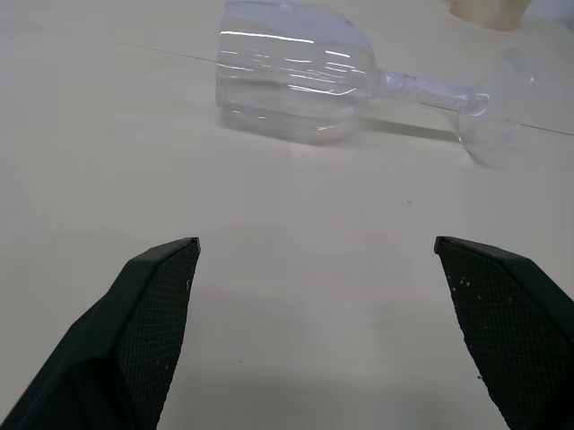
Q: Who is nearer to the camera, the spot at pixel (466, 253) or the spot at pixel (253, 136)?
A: The spot at pixel (466, 253).
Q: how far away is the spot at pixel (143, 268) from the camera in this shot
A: 7.3 cm.
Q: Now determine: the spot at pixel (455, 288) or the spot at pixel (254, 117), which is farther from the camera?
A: The spot at pixel (254, 117).
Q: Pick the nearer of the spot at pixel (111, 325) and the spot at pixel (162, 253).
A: The spot at pixel (111, 325).
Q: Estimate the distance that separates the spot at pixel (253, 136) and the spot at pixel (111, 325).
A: 18.6 cm.
